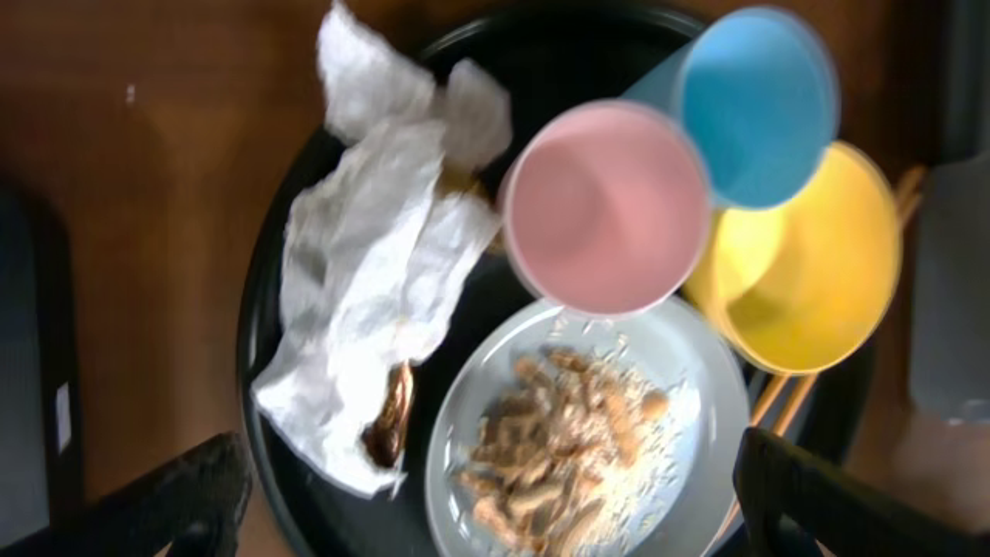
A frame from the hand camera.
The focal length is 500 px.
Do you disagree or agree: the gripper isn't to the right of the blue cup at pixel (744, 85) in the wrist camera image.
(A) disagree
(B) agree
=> (B) agree
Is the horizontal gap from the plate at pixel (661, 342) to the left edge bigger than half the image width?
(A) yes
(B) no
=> (A) yes
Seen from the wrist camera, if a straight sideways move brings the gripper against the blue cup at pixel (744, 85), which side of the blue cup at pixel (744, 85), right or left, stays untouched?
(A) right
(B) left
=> (A) right
